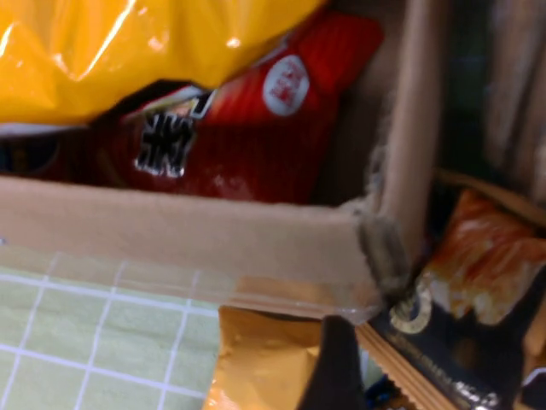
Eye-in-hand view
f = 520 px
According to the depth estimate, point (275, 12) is 181 millimetres from the camera.
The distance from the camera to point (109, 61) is 184 millimetres.
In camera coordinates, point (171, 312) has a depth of 288 millimetres.
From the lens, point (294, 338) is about 238 millimetres away.
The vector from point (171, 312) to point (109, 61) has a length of 150 millimetres.
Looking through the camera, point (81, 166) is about 243 millimetres away.
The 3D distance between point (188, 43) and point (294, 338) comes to 135 millimetres.
